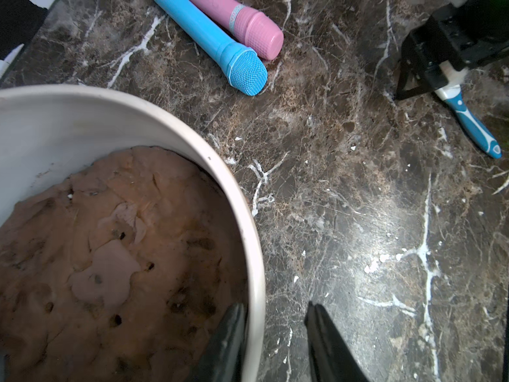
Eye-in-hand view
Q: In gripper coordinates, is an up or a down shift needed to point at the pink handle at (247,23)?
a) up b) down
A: a
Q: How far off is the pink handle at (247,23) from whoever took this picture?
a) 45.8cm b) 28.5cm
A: b
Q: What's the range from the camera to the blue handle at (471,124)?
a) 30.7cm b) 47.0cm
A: a
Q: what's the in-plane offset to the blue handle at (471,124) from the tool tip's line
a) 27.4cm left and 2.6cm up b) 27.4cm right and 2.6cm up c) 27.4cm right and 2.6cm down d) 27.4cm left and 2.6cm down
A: b
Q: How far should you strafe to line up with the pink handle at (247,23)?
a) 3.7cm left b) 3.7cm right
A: a
